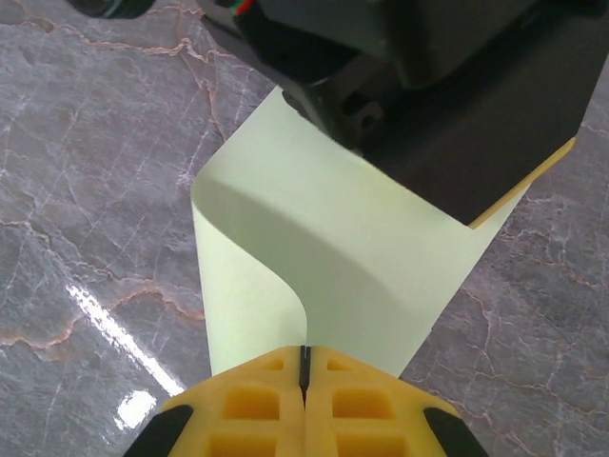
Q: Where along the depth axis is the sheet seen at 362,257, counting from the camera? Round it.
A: 13 centimetres
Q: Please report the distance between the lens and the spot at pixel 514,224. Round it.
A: 13 centimetres
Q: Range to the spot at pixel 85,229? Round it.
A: 14 centimetres
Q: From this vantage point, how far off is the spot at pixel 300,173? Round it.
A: 13 centimetres
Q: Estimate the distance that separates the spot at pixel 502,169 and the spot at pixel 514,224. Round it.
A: 6 centimetres
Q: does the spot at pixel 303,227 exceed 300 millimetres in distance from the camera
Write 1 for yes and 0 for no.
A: 0
